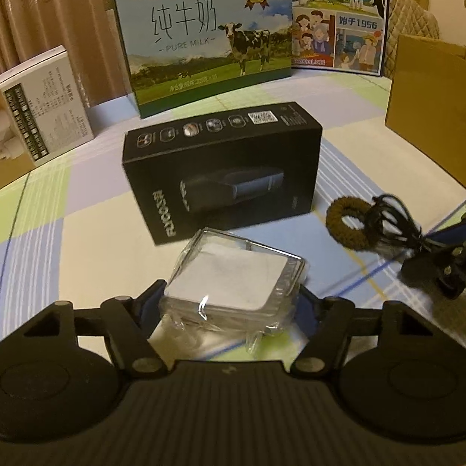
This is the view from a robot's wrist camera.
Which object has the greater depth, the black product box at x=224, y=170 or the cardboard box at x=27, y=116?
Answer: cardboard box
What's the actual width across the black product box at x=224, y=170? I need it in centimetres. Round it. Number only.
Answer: 9
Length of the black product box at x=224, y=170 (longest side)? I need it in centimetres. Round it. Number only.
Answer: 12
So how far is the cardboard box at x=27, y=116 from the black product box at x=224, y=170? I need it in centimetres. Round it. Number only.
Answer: 28
